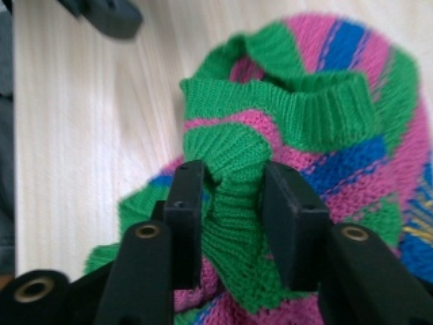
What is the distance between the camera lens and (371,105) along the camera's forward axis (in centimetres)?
10.1

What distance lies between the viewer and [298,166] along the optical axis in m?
0.11

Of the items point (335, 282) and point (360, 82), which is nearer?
point (335, 282)

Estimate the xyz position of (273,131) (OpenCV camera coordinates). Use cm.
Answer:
(2.1, -1.1, 11.1)

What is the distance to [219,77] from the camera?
14.9 centimetres

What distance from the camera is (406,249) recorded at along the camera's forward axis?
0.323ft

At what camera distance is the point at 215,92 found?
13.0 cm

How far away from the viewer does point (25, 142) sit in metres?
0.17

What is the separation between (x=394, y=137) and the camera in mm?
119

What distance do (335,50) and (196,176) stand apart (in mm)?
91

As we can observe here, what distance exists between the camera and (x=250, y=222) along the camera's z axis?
100 millimetres

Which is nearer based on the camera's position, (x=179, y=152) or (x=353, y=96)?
(x=353, y=96)

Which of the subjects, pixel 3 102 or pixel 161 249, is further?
pixel 3 102

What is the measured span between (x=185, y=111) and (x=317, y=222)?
0.264ft

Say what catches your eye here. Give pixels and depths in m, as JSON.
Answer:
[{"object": "hat", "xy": [324, 156], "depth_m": 0.106}]

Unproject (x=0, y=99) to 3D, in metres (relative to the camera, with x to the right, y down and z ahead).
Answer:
(-0.223, -0.065, 0.293)

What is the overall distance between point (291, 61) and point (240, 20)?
6.8cm

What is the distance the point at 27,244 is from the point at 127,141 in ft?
0.25
